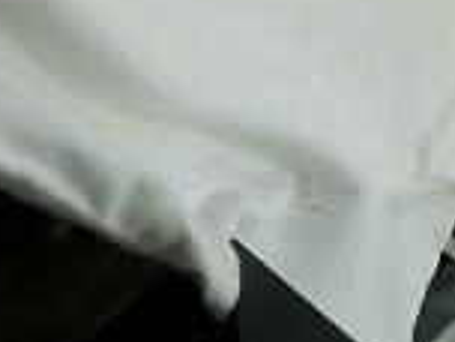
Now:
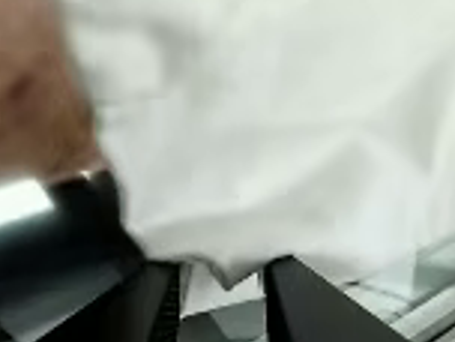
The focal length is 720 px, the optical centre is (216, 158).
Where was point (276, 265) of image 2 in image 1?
on the gripper
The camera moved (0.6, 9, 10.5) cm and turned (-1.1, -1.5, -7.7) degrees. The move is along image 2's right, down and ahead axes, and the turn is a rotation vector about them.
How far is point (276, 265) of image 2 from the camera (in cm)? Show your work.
Match in image 1: it moves with the camera, so can't triangulate
Depth ≈ 15.5 cm
